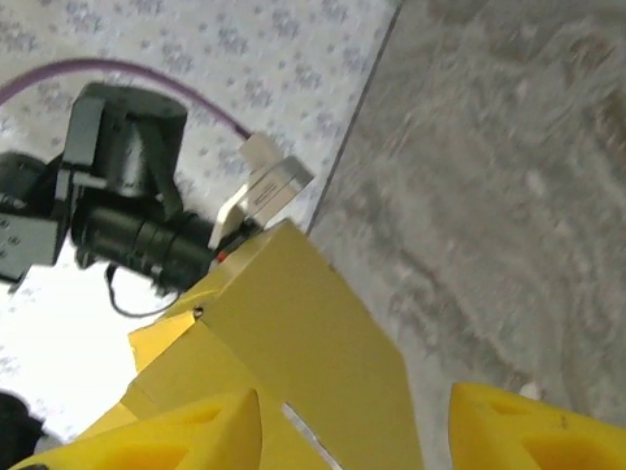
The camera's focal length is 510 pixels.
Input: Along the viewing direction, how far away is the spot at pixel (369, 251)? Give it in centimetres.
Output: From the lens, the spot at pixel (369, 251) is about 66.5 centimetres away.
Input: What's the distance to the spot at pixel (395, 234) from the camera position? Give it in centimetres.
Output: The camera sees the spot at pixel (395, 234) at a depth of 62.0 centimetres.
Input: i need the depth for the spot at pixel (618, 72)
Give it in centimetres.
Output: The spot at pixel (618, 72) has a depth from the camera of 38.7 centimetres.
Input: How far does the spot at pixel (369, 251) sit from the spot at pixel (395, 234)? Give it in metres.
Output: The distance separating the spot at pixel (395, 234) and the spot at pixel (369, 251) is roughly 0.057 metres.
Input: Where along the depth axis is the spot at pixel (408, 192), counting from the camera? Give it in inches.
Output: From where the picture was taken, the spot at pixel (408, 192) is about 24.5 inches away.
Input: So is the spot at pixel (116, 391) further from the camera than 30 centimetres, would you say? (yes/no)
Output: Yes.
